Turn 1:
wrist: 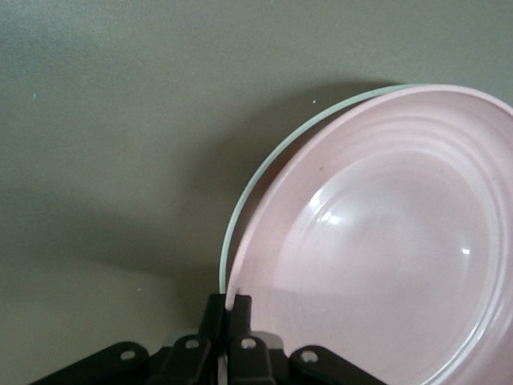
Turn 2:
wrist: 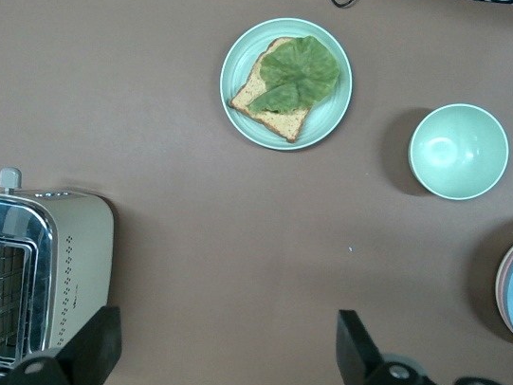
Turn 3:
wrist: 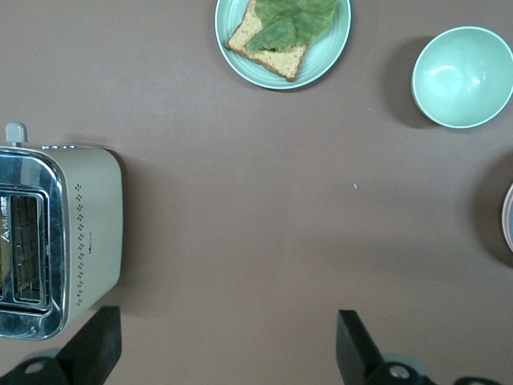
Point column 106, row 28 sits 57.7 centimeters from the camera.
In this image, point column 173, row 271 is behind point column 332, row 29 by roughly 8.6 centimeters.
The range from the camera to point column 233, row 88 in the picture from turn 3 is 57.4 centimeters.
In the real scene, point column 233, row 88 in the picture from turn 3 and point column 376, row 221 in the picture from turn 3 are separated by 30.7 centimeters, point to point.
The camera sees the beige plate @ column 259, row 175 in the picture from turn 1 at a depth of 19.3 centimeters.
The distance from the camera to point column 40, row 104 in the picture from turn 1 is 17.7 centimeters.
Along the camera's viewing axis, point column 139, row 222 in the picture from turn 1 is 19.8 centimeters out.
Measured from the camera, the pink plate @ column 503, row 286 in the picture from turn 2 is 53.4 centimeters away.
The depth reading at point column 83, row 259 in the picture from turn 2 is 48.9 centimeters.
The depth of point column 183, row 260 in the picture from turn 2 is 59.1 centimeters.
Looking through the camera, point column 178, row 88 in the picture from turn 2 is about 58.3 centimeters away.
